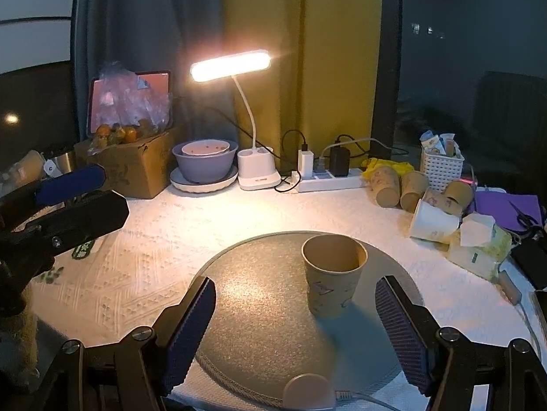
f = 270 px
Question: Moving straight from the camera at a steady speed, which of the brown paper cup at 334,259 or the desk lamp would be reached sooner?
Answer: the brown paper cup

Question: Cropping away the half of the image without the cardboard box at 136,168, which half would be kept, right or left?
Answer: left

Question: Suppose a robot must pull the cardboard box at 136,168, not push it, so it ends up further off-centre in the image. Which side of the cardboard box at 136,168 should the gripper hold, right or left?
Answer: left

